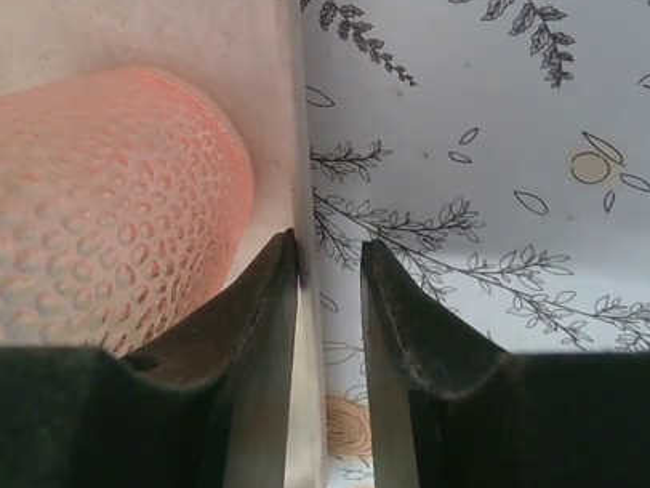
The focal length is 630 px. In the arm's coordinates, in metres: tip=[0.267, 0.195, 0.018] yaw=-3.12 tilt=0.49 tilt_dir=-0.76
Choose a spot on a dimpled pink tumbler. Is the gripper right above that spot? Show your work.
Dimpled pink tumbler: pixel (71, 212)
Going straight down, the gripper lands at: (339, 234)
Error right in the image ≈ -0.022 m
Error up in the image ≈ 0.038 m
Image right, in the arm's axes = (cos(yaw), sin(yaw)) = (cos(-3.12), sin(-3.12)) = (-1.000, -0.022)
Image up, in the arm's axes = (-sin(yaw), cos(yaw)) = (0.022, -1.000)
Move = error right × image right + error up × image up = -0.022 × (-1.000, -0.022) + 0.038 × (0.022, -1.000) = (0.023, -0.038) m
Goal = tip + move = (0.267, 0.195) + (0.023, -0.038) = (0.290, 0.157) m
Length of the move = √(0.023² + (-0.038)²) = 0.044 m
Lined up (within 0.02 m)? 0.044 ≥ 0.02, so no
